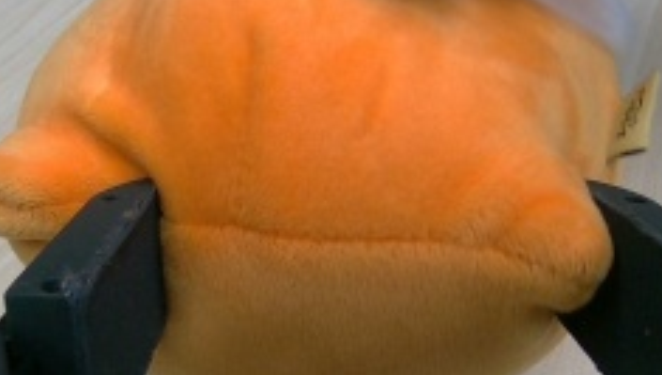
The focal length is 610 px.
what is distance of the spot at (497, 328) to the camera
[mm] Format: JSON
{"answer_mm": 81}
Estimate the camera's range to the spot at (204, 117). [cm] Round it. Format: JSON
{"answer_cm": 8}
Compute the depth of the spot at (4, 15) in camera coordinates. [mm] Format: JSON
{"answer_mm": 293}
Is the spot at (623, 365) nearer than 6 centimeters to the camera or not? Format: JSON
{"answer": false}
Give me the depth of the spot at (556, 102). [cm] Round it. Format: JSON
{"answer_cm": 8}
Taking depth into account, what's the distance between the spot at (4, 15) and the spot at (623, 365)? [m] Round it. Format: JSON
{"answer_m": 0.31}
